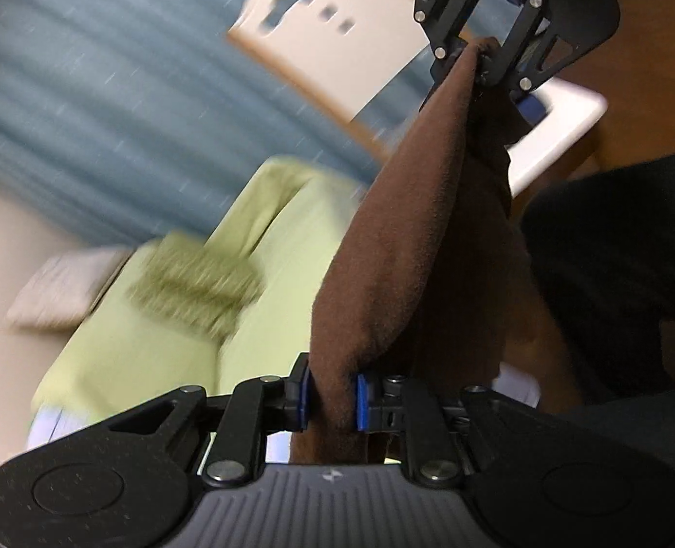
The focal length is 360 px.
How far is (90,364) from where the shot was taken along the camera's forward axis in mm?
748

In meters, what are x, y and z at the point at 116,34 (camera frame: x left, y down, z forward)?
(0.916, -1.003, 1.058)

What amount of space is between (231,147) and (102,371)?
101.8 centimetres

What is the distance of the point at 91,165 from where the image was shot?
4.253ft

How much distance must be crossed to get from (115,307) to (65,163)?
0.855 m

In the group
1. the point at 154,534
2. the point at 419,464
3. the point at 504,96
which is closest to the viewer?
the point at 154,534

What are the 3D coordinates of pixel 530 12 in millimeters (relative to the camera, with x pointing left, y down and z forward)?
(-86, -117, 113)

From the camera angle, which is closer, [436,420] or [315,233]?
[436,420]

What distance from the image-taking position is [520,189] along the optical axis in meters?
0.470

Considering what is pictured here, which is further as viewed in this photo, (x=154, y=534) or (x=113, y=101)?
(x=113, y=101)

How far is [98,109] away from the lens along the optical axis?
3.945ft

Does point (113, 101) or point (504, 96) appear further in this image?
point (113, 101)

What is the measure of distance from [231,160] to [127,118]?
0.509 metres

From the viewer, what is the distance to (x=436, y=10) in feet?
0.454

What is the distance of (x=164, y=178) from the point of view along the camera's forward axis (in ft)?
4.672

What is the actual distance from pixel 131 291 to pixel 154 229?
54.3 cm

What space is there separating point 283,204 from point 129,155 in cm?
73.6

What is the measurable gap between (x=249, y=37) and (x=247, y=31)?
16mm

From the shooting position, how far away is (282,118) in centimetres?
137.4

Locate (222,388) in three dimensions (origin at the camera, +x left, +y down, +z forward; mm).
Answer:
(323, 320, 953)

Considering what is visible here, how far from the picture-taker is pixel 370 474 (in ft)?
0.196

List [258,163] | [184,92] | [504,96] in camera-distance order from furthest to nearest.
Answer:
1. [258,163]
2. [184,92]
3. [504,96]

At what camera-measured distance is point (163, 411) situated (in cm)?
8.1
